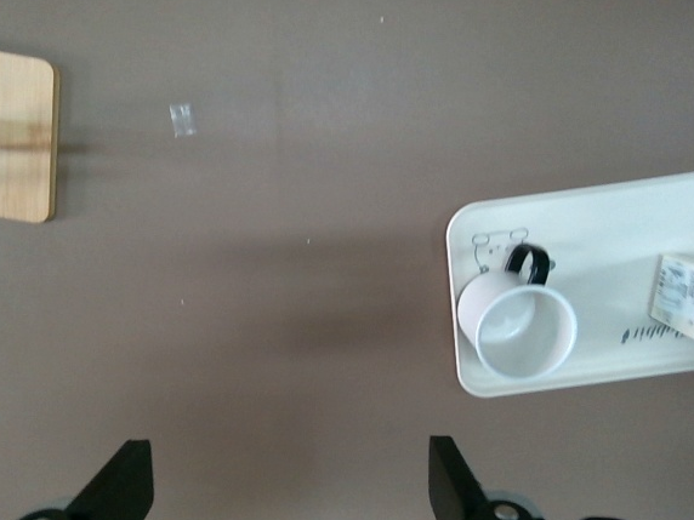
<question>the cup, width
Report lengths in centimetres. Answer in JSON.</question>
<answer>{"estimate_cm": 9.0}</answer>
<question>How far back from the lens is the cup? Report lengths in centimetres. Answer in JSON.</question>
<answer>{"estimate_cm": 51.4}</answer>
